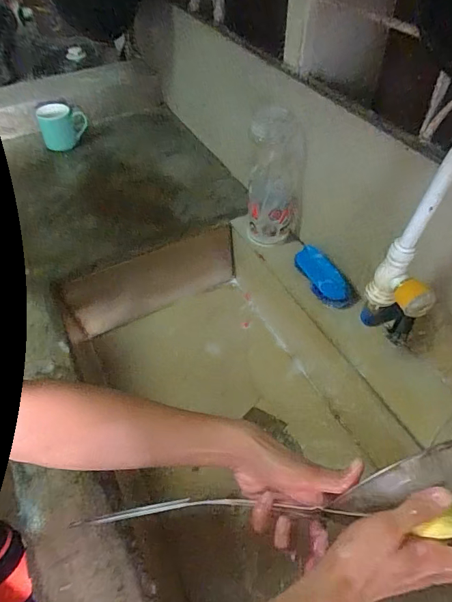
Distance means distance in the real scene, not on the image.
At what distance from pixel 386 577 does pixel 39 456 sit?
0.337 m

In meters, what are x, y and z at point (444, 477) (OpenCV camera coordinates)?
(0.191, 0.154, 0.356)

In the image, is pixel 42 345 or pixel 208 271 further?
pixel 208 271

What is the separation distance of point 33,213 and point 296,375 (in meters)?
0.676

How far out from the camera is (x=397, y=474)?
0.363 meters

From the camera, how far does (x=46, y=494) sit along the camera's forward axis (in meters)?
0.509

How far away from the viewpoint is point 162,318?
0.912m

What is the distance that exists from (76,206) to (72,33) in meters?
0.710

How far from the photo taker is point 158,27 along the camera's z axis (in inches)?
39.66

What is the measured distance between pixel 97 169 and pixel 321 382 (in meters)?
0.718

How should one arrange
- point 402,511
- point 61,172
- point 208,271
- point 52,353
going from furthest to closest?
point 61,172 > point 208,271 > point 52,353 > point 402,511

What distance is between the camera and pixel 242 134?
1054mm

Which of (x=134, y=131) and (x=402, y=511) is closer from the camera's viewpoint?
(x=402, y=511)

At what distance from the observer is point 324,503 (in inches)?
15.68

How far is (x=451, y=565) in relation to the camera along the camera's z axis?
1.142 ft

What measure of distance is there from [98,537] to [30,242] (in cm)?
59.4

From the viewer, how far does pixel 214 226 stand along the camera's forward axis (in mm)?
834

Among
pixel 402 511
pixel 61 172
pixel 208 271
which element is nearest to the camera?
pixel 402 511

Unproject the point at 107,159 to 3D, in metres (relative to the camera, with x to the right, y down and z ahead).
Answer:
(-0.290, -0.347, 0.998)

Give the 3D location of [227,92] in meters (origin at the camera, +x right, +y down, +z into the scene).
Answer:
(0.004, -0.488, 0.954)

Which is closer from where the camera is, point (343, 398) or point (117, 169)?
point (343, 398)

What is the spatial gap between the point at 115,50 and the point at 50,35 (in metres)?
0.345

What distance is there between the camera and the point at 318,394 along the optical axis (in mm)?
806
